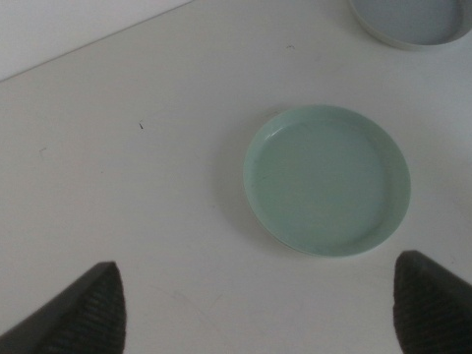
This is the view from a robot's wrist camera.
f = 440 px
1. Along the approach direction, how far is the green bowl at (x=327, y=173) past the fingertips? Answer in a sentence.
I'd say 0.393 m.
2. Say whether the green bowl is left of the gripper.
No.
